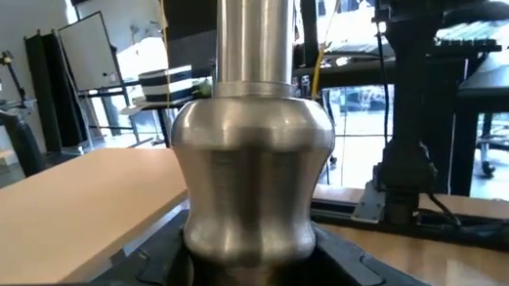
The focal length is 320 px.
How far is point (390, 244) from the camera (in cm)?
58.1
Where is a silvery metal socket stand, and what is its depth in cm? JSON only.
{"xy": [254, 135], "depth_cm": 6.8}
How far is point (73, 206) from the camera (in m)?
0.812
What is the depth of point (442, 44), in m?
0.648
